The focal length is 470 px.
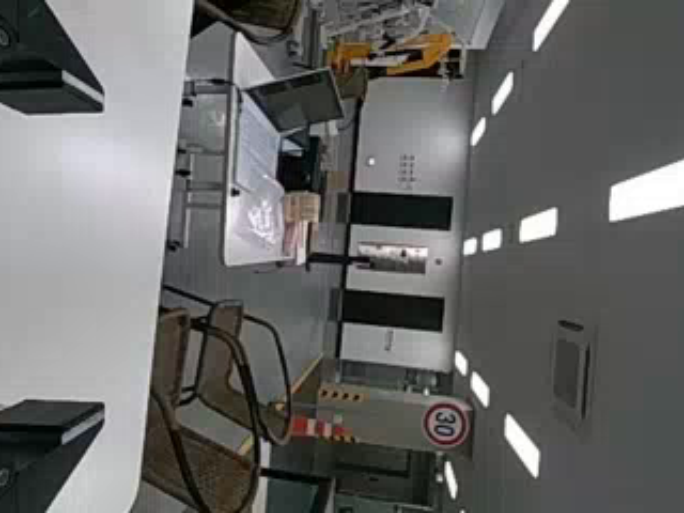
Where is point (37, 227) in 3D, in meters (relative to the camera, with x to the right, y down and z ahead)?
(-0.278, -0.026, 0.407)

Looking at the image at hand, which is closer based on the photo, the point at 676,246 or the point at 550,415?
the point at 676,246

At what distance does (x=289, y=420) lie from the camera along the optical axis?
81.50 inches

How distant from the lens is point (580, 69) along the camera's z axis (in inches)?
177.64

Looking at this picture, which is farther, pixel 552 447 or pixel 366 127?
pixel 366 127

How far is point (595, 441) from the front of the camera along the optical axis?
351.7 cm

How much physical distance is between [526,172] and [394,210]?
3965mm

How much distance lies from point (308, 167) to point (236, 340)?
677 millimetres

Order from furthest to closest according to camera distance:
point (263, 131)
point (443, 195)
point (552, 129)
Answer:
point (443, 195) → point (552, 129) → point (263, 131)

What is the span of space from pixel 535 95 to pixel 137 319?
6267 mm

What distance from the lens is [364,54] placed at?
6.43 meters

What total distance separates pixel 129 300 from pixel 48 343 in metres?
0.13

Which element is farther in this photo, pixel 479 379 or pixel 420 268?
pixel 420 268

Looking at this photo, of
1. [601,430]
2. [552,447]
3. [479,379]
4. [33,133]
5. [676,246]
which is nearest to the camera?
[33,133]

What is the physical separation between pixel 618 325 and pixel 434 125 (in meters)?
6.91

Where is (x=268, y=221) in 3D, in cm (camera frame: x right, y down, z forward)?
(-23.2, -11.0, 144.2)

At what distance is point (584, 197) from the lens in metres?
4.13

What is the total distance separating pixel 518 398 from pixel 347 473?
667.9cm

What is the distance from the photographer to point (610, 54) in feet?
12.71

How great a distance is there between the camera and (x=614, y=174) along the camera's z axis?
3626mm

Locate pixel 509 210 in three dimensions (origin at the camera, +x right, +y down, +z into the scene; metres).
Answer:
(2.334, -0.645, 6.610)

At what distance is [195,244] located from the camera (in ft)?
9.23

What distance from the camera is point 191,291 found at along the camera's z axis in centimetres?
279.4
